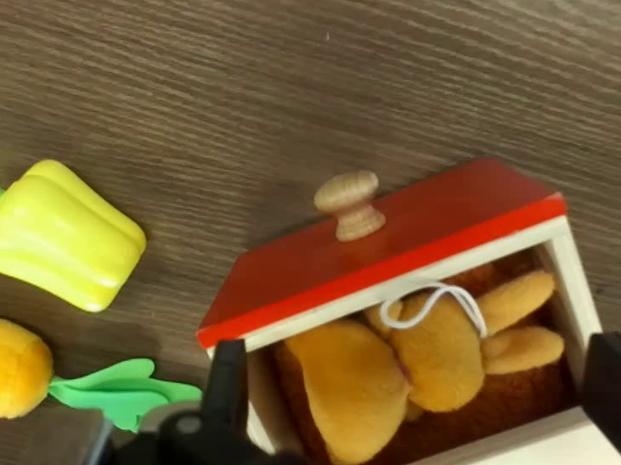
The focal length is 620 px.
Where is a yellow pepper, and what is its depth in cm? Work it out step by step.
Location: (59, 242)
Opposite edges: (25, 281), (73, 172)
Apparent size = √((73 - 25)² + (281 - 172)²) = 119 px
Real size ≈ 5.0 cm
Depth = focal length · real size / apparent size = 620 · 5.0 / 119 = 26.1 cm
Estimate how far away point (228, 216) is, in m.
0.283
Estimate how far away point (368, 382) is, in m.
0.201
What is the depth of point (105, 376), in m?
0.306
